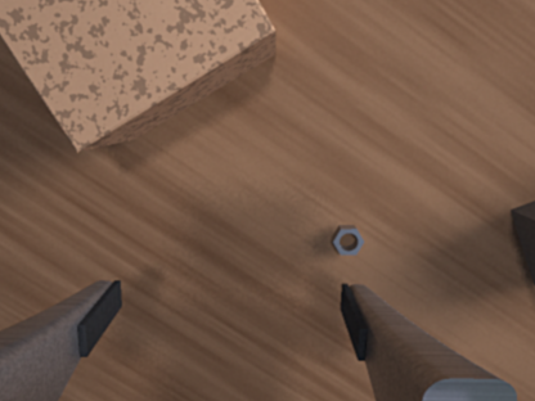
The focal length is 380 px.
The lateral correction needed for the nut at column 347, row 248 is to the right.
The nut at column 347, row 248 appears at a camera distance of 186 mm.
Measured from the fingertips, pixel column 320, row 46 is 114 mm away.
